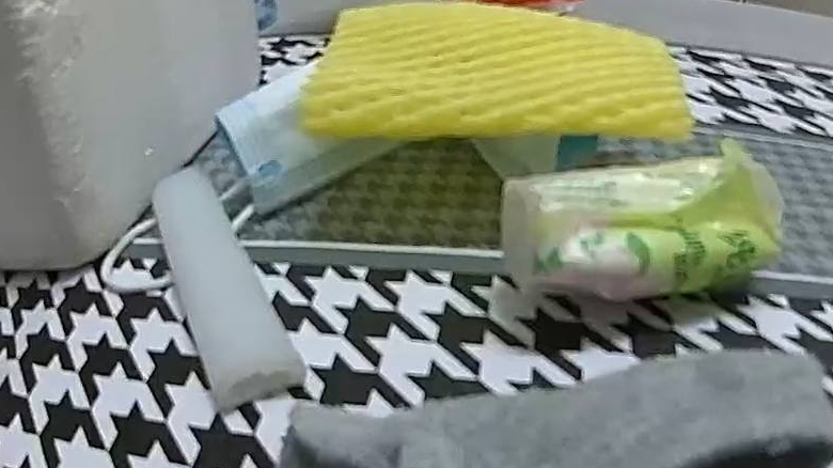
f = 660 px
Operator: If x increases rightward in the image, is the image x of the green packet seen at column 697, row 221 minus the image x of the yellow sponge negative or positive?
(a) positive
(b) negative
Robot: (a) positive
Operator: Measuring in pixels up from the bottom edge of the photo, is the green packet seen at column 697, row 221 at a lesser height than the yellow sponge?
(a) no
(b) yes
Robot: (b) yes
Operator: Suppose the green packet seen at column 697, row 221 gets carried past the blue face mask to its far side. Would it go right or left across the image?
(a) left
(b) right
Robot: (a) left
